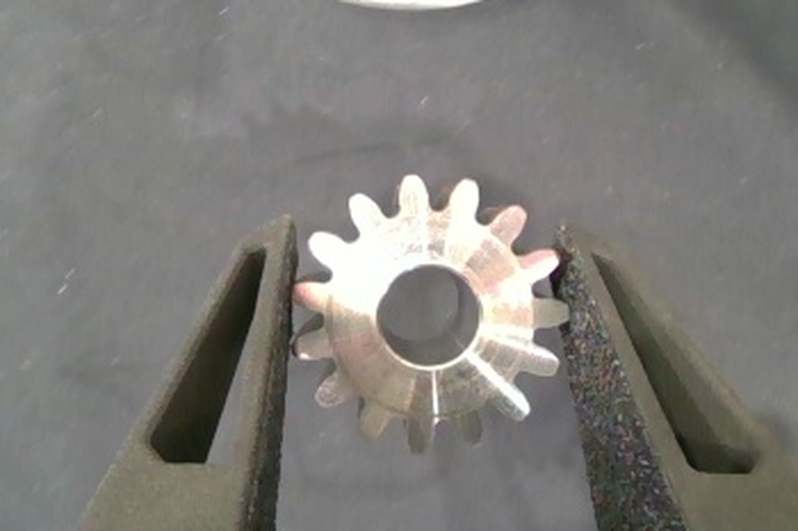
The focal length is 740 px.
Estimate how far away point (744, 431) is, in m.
0.082
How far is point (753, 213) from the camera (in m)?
0.206
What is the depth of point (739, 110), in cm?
20.4
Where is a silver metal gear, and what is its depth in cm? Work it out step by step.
Location: (422, 379)
Edge pixels: (320, 314), (566, 314)
Span in the image = 566 - 320 = 246 px
Real span ~ 3.7 cm
Depth = focal length * real span / span in the image = 740 * 3.7 / 246 = 11.1 cm
